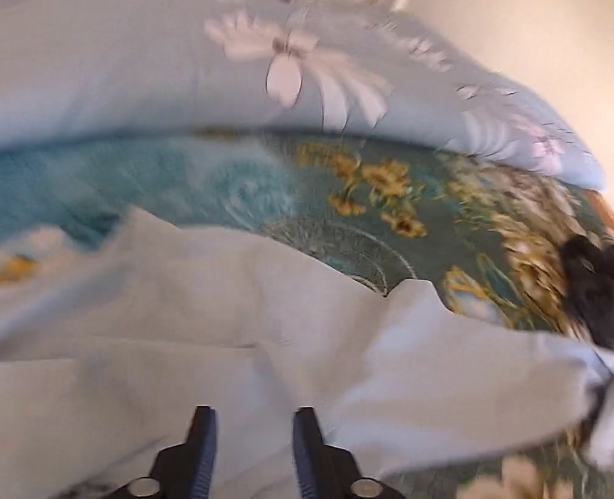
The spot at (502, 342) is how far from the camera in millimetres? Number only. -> 248
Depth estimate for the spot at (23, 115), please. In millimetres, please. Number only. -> 223
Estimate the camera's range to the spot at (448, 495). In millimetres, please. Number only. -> 166
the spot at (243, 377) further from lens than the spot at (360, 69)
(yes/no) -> no
